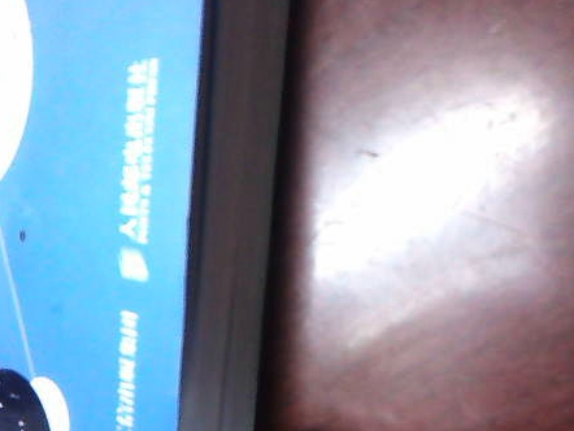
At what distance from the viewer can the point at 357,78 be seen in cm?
9.9

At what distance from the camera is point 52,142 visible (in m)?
0.111

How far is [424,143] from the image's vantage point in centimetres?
9.4

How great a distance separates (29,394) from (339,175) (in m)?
0.078

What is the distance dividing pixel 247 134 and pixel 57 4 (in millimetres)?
45

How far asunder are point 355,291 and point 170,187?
36 mm

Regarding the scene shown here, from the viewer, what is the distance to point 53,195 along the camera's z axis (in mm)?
112

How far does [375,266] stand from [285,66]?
3.9cm

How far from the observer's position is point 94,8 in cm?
10.4

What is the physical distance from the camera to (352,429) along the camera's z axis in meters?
0.102

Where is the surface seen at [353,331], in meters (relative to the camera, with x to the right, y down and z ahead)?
(0.011, 0.020, 0.101)

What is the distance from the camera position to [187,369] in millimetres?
95

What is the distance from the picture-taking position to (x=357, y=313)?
10.0cm

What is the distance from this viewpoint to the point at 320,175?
104mm

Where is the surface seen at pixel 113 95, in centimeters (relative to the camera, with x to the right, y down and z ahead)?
(-3.0, -2.1, 10.1)

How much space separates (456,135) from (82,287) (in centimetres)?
7.0

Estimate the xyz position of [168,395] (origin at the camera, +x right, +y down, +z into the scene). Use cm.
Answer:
(-2.0, 3.0, 9.6)

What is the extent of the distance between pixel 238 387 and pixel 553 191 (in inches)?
2.32
